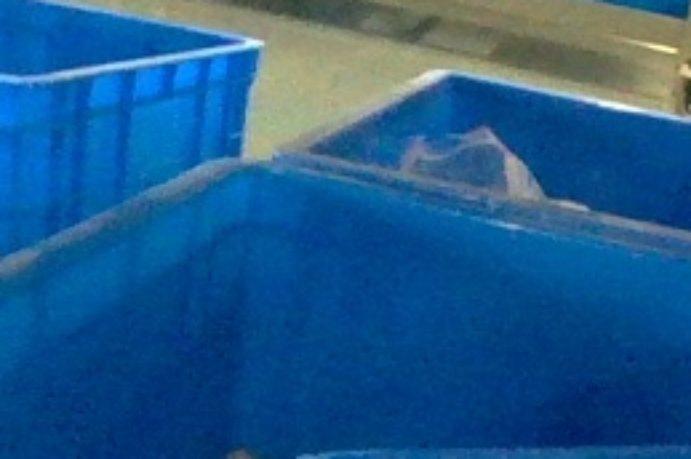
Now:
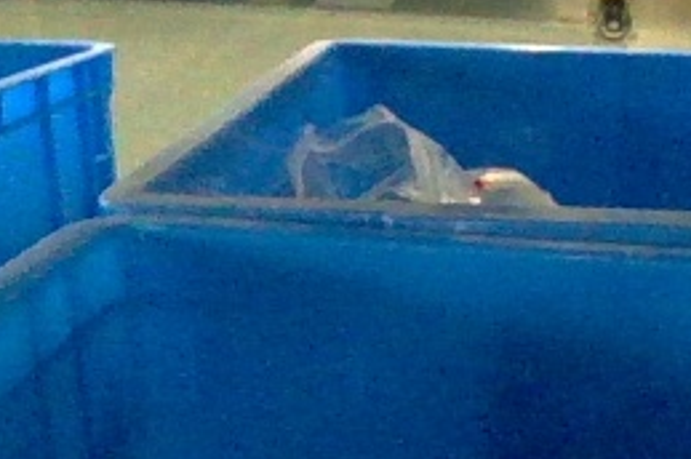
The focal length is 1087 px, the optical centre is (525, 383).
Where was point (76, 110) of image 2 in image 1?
[224, 91]
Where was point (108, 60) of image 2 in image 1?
[256, 54]
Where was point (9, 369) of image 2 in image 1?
[201, 254]
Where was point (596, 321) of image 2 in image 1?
[636, 307]
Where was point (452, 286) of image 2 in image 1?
[530, 261]
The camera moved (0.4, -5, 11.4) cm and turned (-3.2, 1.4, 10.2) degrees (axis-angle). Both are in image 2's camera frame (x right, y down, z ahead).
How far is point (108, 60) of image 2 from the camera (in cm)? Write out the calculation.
Match in image 1: (256, 54)
Lens distortion: small
With the camera's turn undone = (256, 54) rotated by (3.2, -1.4, -10.2) degrees = (162, 41)
Disparity in x = 162 - 108 = 54 px
Pixels from centre = 162 - 525 = -363 px
Depth = (focal length * move right - pixels from centre * move ahead) / disparity = (1087 * 0.4 - (-363) * 11.4) / 54 = (434.8 - (-4138.2)) / 54 = 4573 / 54 = 84.7 cm
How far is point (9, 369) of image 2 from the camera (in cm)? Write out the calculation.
Match in image 1: (201, 254)
Lens distortion: small
With the camera's turn undone = (201, 254) rotated by (3.2, -1.4, -10.2) degrees = (146, 254)
Disparity in x = 146 - 9 = 137 px
Pixels from centre = 146 - 525 = -379 px
Depth = (focal length * move right - pixels from centre * move ahead) / disparity = (1087 * 0.4 - (-379) * 11.4) / 137 = (434.8 - (-4320.6)) / 137 = 4755.4 / 137 = 34.7 cm
